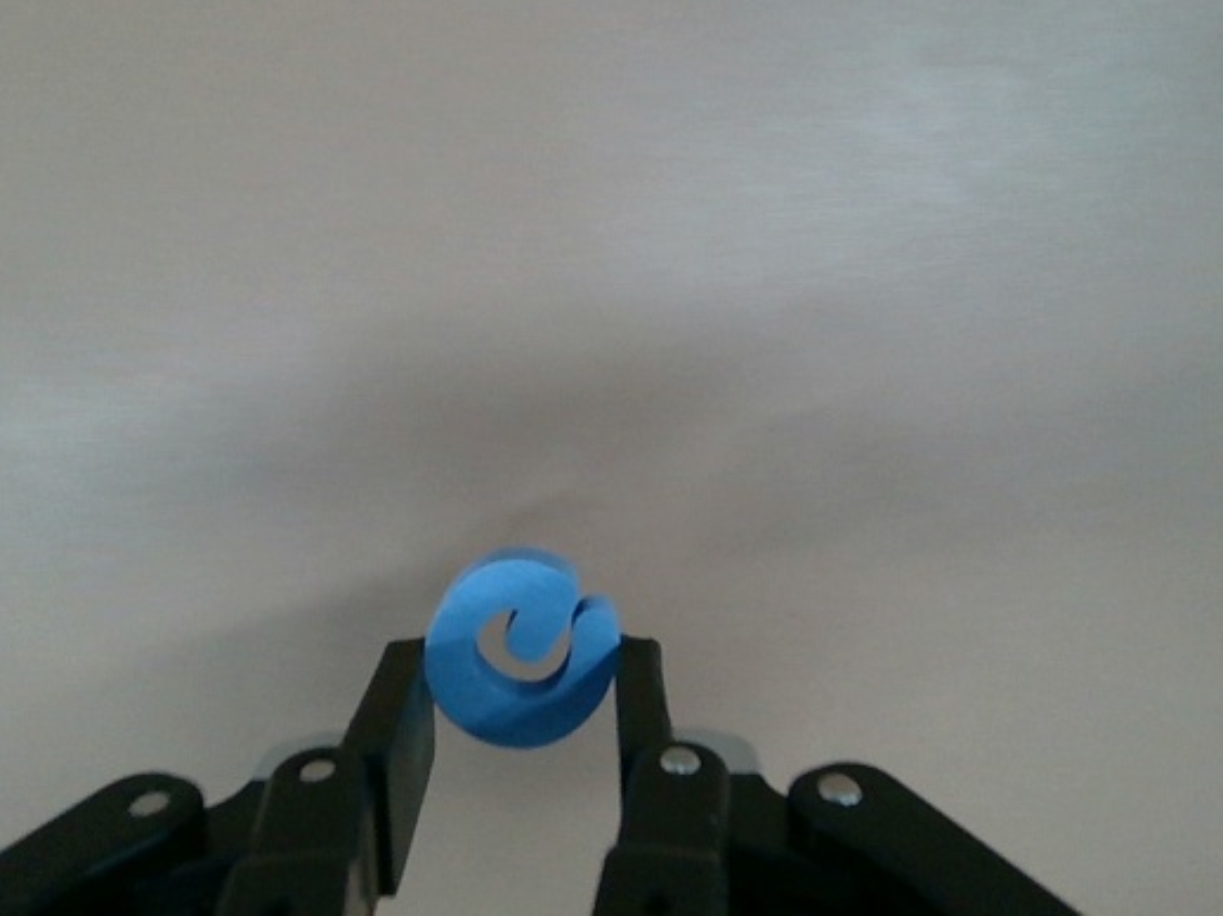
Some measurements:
object width the round blue letter @ (518, 648) (cm) = 3
camera depth of the round blue letter @ (518, 648) (cm) = 15
